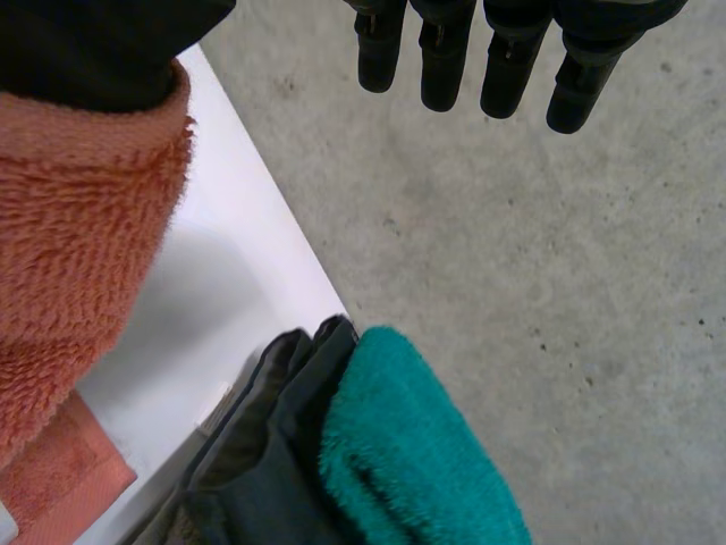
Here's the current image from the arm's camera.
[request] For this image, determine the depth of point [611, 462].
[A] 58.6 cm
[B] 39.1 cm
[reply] A
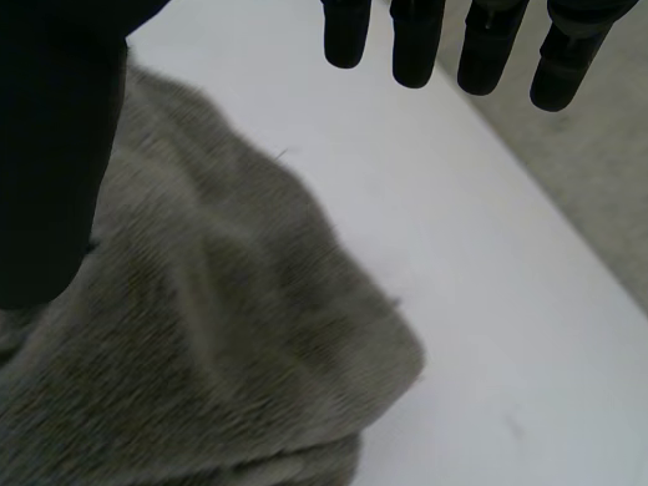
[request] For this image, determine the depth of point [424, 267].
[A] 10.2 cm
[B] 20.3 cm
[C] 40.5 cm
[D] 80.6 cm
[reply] C
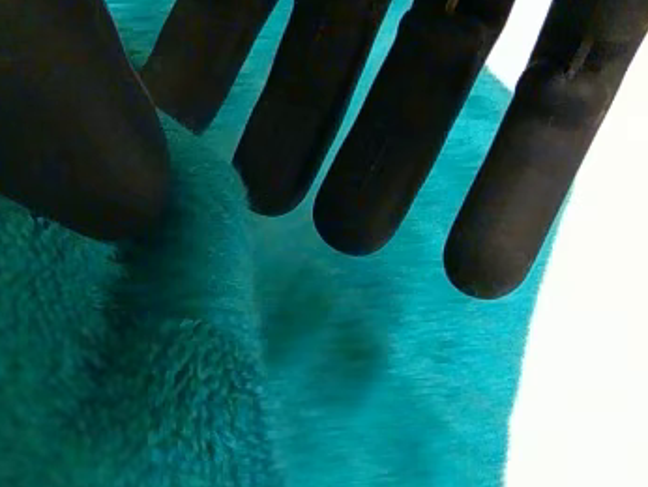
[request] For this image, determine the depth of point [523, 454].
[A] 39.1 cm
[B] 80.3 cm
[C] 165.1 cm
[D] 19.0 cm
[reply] D
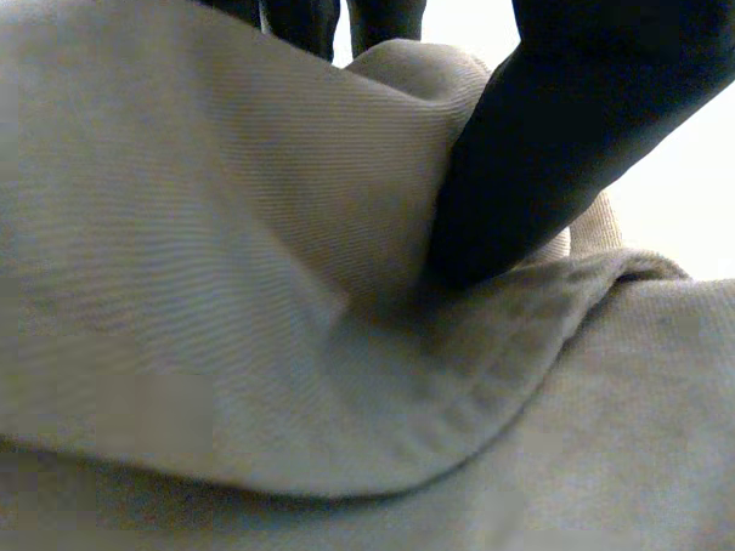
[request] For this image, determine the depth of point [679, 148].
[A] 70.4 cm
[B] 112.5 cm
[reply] A
